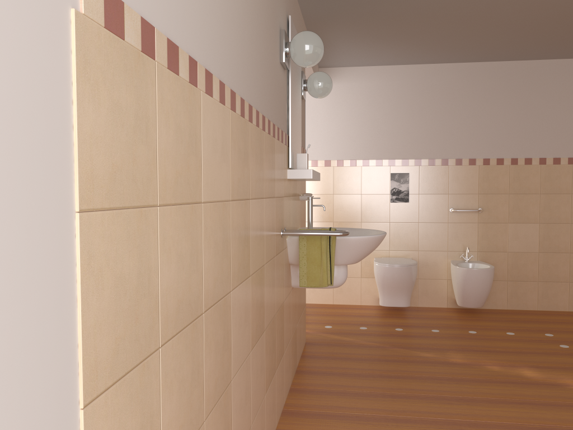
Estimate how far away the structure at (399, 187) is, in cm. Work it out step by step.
Endpoints: (399, 173), (399, 202)
Physical span ≈ 27.7 cm
Apparent span = 202 − 173 = 29 px
Focal length ≈ 500 px
Depth = focal length × physical span / apparent span = 500 × 27.7 / 29 = 477.6 cm
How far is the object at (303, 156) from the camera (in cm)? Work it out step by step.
Endpoints: (308, 144), (305, 169)
Physical span ≈ 13.7 cm
Apparent span = √((308 − 305)² + (169 − 144)²) = 25 px
Depth = focal length × physical span / apparent span = 500 × 13.7 / 25 = 274.0 cm
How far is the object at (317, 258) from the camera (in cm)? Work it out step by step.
Endpoints: (317, 235), (317, 287)
Physical span ≈ 26.8 cm
Apparent span = 287 − 235 = 52 px
Depth = focal length × physical span / apparent span = 500 × 26.8 / 52 = 257.7 cm
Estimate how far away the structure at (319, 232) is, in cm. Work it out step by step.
Endpoints: (280, 232), (349, 232)
Physical span ≈ 34.1 cm
Apparent span = 349 − 280 = 69 px
Depth = focal length × physical span / apparent span = 500 × 34.1 / 69 = 247.1 cm
